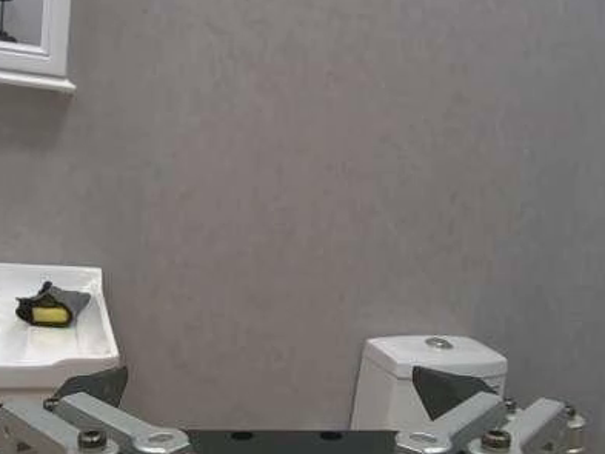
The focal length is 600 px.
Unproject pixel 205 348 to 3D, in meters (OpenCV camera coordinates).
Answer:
(-0.228, 0.285, 1.380)

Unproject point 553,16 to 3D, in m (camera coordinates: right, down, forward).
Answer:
(0.624, -0.529, 1.570)

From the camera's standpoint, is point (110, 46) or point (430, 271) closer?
point (110, 46)

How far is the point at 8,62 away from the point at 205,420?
0.905 meters

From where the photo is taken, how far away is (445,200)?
1550mm

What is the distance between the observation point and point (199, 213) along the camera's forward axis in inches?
51.77

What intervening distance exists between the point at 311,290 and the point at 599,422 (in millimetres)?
1090

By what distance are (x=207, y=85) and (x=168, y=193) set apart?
24.5cm

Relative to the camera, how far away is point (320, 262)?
145.1cm

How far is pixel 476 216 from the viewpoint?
5.227 ft

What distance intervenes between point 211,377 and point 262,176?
491 millimetres

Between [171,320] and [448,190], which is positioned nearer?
[171,320]

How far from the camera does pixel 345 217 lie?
1454mm

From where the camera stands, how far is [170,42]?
1.226 metres

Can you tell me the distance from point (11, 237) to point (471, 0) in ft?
3.877

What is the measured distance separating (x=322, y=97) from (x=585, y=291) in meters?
0.988

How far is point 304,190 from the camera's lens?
1399 millimetres

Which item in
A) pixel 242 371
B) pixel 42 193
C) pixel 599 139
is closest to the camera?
pixel 42 193

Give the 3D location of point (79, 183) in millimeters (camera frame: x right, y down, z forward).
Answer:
(-464, -90, 1205)

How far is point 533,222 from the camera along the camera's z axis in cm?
166.6

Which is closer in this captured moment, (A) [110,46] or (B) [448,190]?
(A) [110,46]

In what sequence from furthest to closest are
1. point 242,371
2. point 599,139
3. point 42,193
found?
1. point 599,139
2. point 242,371
3. point 42,193

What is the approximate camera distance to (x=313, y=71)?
1357 mm
